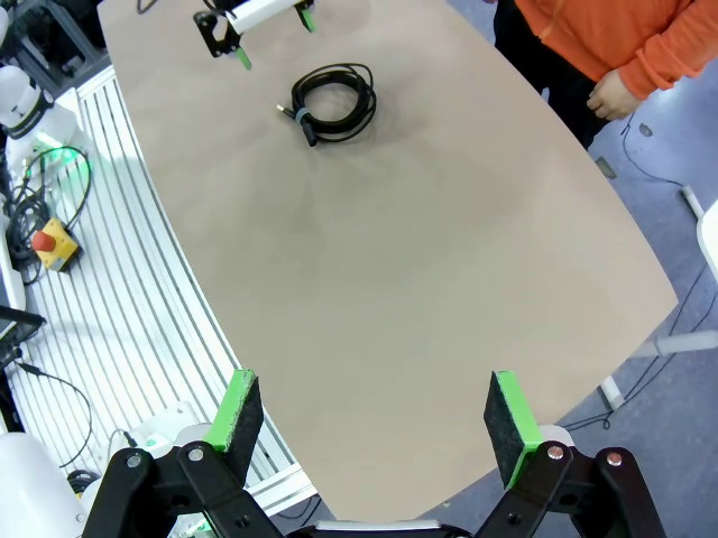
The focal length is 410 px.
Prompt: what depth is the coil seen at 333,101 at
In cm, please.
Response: 57.3 cm, roughly.

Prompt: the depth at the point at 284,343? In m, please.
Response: I'd estimate 0.500 m.

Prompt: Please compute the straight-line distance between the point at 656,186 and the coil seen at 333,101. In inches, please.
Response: Straight line: 67.6 in.

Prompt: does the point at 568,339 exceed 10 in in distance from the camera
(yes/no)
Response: yes

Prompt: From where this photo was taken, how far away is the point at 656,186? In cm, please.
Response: Approximately 151.7 cm.

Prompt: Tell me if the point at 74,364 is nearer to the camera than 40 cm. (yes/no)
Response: no

